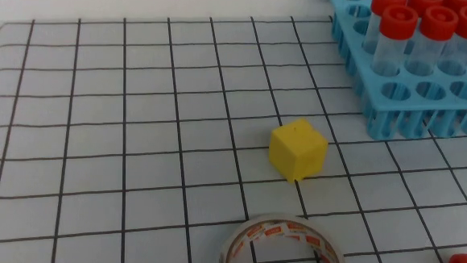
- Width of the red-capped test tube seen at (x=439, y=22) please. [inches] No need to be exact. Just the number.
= 1
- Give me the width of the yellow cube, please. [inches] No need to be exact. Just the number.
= 2
